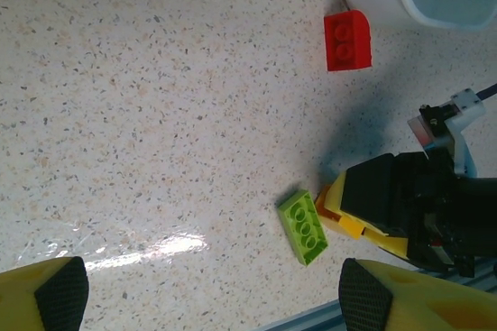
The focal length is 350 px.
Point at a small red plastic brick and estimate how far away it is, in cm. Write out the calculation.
Pixel: (347, 31)
Edge pixels: (345, 11), (350, 69)
Size in the image = sqrt((350 - 345)**2 + (69 - 11)**2) = 58 px
Actual size ~ 4.7 cm
Distance = focal length * actual size / size in the image = 350 * 4.7 / 58 = 28.4 cm
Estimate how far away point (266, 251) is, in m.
0.31
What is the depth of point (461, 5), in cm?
34.4
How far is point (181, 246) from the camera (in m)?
0.27
